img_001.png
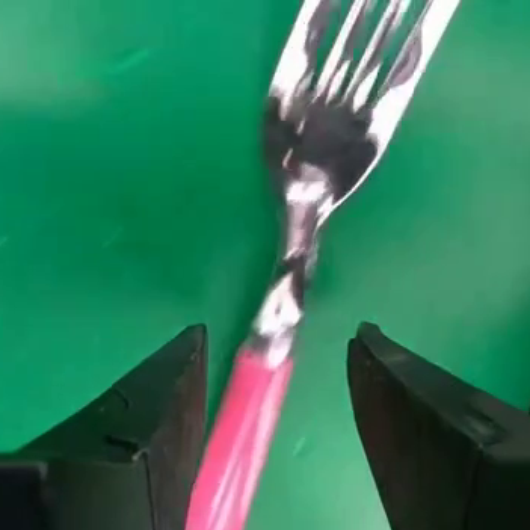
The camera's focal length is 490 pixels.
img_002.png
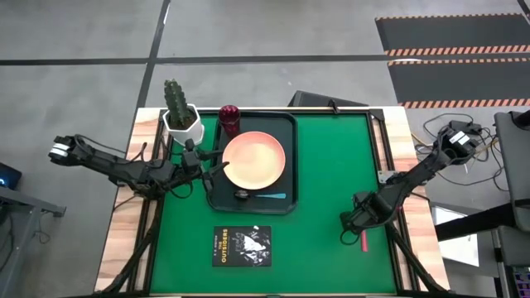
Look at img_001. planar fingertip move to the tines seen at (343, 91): Right 1.0 centimetres and up 5.5 centimetres.
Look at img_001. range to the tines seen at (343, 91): 10.2 centimetres.
